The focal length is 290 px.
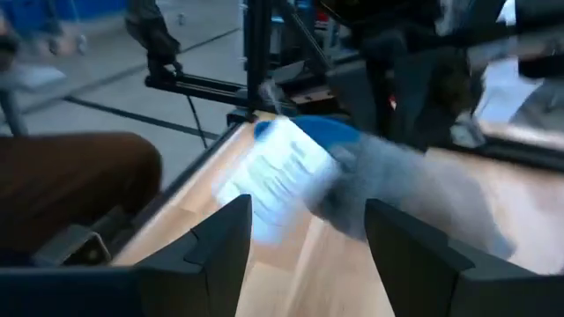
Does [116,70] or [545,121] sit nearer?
[545,121]

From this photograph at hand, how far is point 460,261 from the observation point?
0.203 ft

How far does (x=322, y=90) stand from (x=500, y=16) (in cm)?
11.5

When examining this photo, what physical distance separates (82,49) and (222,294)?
4.060 meters

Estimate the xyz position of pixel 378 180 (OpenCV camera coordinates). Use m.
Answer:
(0.046, 0.010, 0.138)

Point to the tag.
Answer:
(278,180)

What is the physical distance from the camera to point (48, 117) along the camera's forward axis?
203.5cm

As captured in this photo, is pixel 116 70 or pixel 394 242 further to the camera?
pixel 116 70

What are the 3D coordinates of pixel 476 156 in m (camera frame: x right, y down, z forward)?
(0.354, -0.007, 0.519)

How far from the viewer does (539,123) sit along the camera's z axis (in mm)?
2323

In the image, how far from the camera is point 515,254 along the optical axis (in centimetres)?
34.6

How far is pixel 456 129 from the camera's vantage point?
53.0 centimetres

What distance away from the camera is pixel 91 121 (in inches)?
79.47

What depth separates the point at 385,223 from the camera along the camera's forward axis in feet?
0.291

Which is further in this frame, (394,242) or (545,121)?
(545,121)

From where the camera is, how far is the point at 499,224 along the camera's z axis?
387 mm

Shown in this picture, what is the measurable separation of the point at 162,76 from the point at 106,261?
48.1cm

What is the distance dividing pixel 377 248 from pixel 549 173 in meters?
0.584
